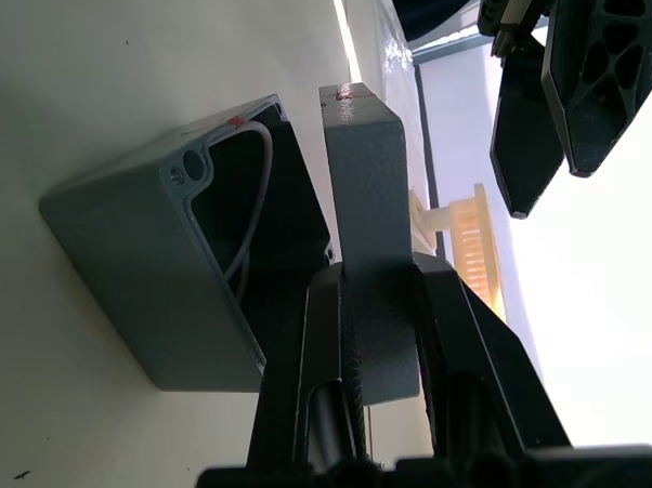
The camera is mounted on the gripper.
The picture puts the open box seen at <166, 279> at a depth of 4.2 inches.
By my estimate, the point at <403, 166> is 3.4 inches from the camera.
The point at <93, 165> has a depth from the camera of 4.8 inches.
